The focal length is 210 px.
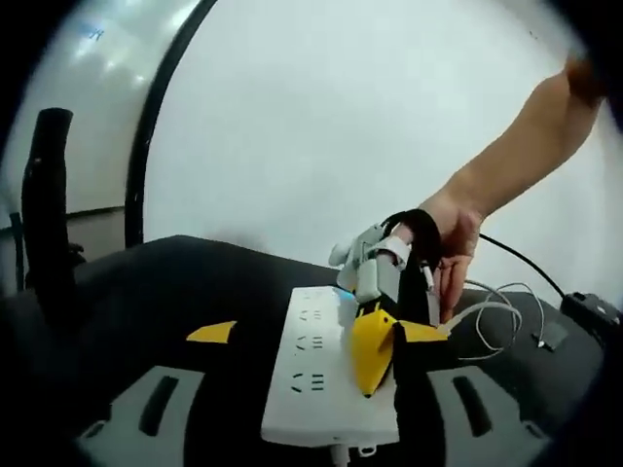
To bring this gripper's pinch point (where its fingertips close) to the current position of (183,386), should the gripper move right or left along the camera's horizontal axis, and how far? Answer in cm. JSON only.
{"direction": "left", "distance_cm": 4.2}

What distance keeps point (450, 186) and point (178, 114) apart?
2.116ft

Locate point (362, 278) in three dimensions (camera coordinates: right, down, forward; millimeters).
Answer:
(36, 34, 153)

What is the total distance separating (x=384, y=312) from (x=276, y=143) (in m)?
0.410

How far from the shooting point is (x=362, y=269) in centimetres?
15.8

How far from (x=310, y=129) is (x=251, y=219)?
9.46 inches

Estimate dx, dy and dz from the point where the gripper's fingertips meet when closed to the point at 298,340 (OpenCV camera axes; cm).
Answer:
(-1.2, 4.2, 4.0)

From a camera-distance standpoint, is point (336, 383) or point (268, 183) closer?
point (336, 383)

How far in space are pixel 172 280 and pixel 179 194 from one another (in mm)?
313

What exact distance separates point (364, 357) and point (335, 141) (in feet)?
1.332

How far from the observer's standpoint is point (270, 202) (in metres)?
0.450

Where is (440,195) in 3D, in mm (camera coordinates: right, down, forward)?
(129, -41, 183)

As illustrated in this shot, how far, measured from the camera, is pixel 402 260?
16.7 cm

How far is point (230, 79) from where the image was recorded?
390 mm

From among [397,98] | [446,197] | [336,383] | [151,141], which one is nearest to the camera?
[336,383]

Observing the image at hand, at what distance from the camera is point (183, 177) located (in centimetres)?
45.3

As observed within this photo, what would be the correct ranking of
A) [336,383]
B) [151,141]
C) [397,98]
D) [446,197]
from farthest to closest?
[151,141]
[397,98]
[446,197]
[336,383]

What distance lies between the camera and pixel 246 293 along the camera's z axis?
0.927 feet

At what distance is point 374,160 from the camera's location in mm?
410

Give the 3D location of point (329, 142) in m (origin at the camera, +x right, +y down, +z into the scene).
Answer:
(0.031, -0.196, 0.411)

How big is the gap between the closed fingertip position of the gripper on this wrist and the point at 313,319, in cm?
7.9

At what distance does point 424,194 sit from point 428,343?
16.18 inches

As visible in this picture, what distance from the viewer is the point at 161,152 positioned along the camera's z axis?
1.450 feet

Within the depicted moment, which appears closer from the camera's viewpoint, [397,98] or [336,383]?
[336,383]

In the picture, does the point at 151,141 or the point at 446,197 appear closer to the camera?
the point at 446,197

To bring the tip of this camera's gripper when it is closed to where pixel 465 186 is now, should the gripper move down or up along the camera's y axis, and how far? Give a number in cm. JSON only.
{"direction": "up", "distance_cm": 10.0}

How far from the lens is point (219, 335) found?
0.089 metres
